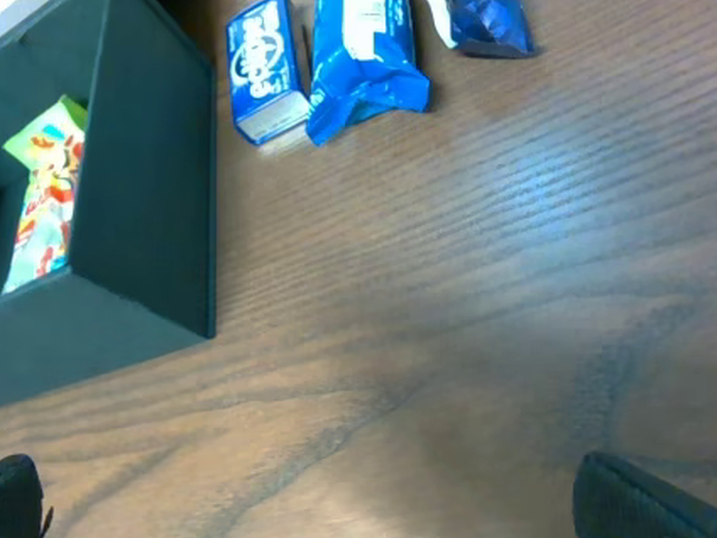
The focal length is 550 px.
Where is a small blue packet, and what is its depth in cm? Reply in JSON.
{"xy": [369, 82], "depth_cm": 22.5}
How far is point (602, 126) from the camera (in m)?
0.194
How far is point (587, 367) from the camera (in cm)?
16.6
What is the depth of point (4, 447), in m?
0.294
